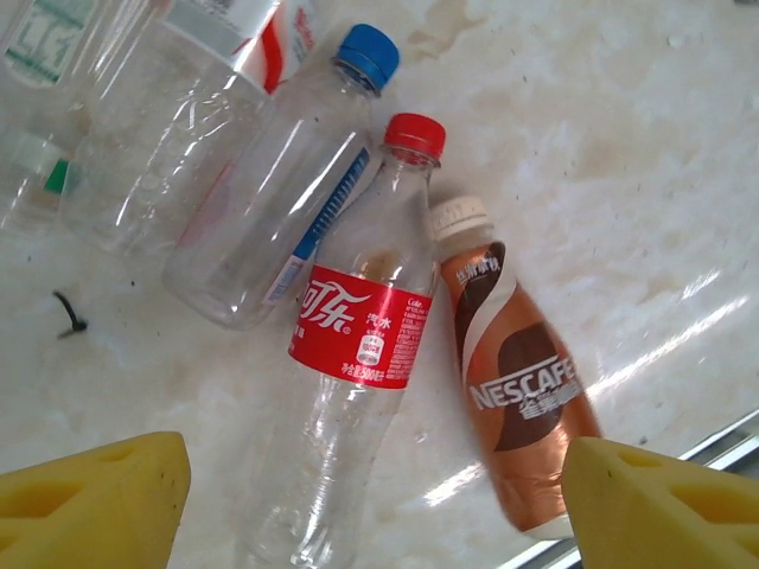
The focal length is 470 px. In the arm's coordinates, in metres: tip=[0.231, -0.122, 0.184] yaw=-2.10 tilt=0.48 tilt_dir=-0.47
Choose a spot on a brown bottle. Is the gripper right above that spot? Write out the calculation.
Brown bottle: pixel (516, 397)
Going straight down, the gripper lands at: (383, 371)
Error right in the picture ≈ 0.059 m
Error up in the picture ≈ -0.012 m
Picture right, in the arm's axes = (cos(yaw), sin(yaw)) = (cos(-2.10), sin(-2.10)) = (-0.505, -0.863)
Picture up, in the arm's axes = (-sin(yaw), cos(yaw)) = (0.863, -0.505)
Move = error right * picture right + error up * picture up = 0.059 * (-0.505, -0.863) + (-0.012) * (0.863, -0.505) = (-0.040, -0.045) m
Goal = tip + move = (0.231, -0.122) + (-0.040, -0.045) = (0.191, -0.167) m
Distance to move = sqrt((-0.040)^2 + (-0.045)^2) = 0.060 m
Lined up (within 0.02 m)? 0.060 >= 0.02, so no
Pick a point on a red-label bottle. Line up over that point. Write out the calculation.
Red-label bottle: pixel (356, 338)
Going straight down, the gripper lands at: (383, 371)
Error right in the picture ≈ -0.012 m
Error up in the picture ≈ 0.015 m
Picture right, in the arm's axes = (cos(yaw), sin(yaw)) = (cos(-2.10), sin(-2.10)) = (-0.505, -0.863)
Picture up, in the arm's axes = (-sin(yaw), cos(yaw)) = (0.863, -0.505)
Move = error right * picture right + error up * picture up = -0.012 * (-0.505, -0.863) + 0.015 * (0.863, -0.505) = (0.019, 0.003) m
Goal = tip + move = (0.231, -0.122) + (0.019, 0.003) = (0.250, -0.119) m
Distance to move = sqrt(0.019^2 + 0.003^2) = 0.019 m
Lined up before moving (within 0.02 m)? 0.019 < 0.02, so yes
